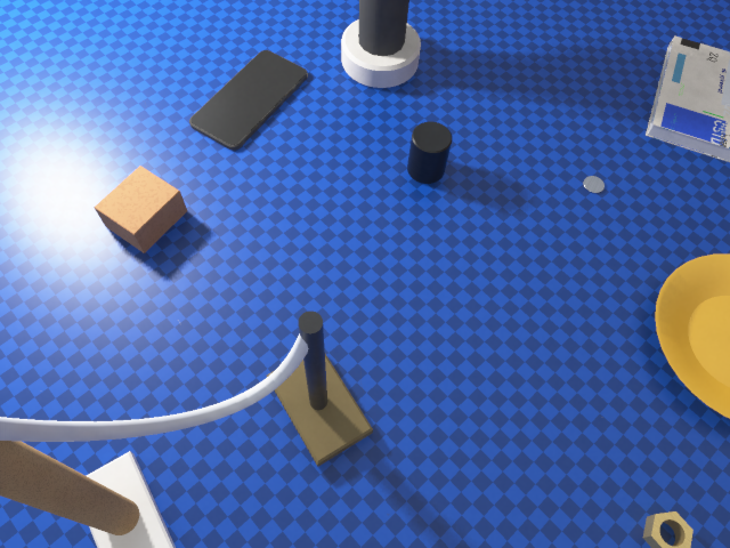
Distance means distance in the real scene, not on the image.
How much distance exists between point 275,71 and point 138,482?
1.626 ft

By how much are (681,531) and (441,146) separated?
1.375 ft

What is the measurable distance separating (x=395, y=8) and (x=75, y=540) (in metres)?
0.610

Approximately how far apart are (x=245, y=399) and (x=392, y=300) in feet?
0.733

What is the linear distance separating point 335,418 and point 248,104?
39.4cm

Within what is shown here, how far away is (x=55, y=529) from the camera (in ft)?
1.718

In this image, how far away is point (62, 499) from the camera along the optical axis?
1.248 ft

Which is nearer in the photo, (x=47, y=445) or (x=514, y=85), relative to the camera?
(x=47, y=445)

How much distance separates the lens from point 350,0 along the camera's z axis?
0.849 meters

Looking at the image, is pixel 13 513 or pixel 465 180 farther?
pixel 465 180

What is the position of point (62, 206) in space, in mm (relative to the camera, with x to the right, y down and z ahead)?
(-327, -73, 676)

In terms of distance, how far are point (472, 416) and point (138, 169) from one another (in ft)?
1.384

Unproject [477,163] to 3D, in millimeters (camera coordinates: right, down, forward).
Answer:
(130, -127, 723)

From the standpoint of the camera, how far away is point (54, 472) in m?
0.363

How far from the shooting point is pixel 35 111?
2.420 ft

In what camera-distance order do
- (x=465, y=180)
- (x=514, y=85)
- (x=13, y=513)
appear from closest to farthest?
1. (x=13, y=513)
2. (x=465, y=180)
3. (x=514, y=85)

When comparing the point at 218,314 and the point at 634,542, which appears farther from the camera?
the point at 218,314

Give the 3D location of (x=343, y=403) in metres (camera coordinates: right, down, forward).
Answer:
(-0.019, 0.118, 0.568)

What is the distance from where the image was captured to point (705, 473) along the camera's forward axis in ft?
1.850

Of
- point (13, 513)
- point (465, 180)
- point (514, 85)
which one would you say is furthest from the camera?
point (514, 85)

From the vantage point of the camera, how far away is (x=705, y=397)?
57.7 cm

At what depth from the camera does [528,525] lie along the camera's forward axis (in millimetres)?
538

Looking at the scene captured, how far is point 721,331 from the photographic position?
24.69 inches
